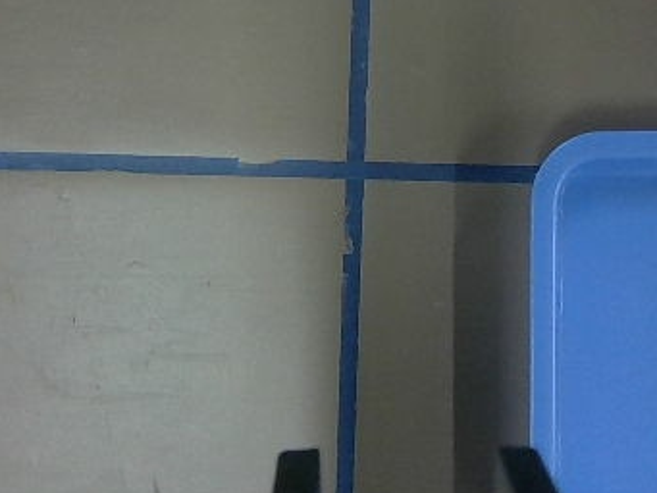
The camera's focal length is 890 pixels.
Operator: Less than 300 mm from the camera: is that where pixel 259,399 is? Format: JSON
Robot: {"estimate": false}
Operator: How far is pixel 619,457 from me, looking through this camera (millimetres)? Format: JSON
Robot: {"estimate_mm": 515}
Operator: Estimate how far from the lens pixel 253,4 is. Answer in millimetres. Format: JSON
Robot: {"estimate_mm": 474}
